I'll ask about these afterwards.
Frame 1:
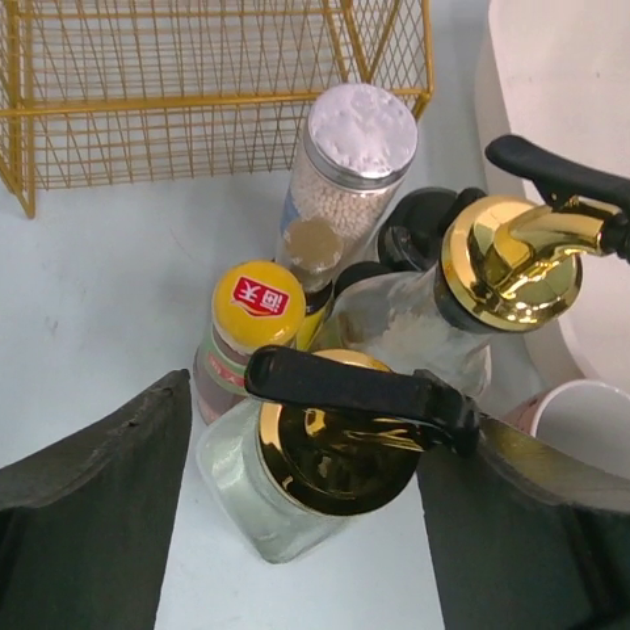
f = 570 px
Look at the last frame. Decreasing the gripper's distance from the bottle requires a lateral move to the right.
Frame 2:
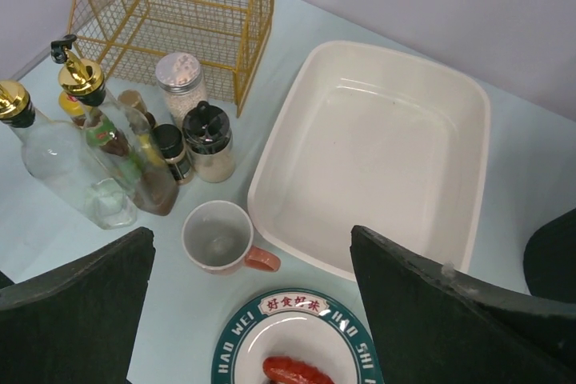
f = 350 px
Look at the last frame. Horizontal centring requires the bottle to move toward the right.
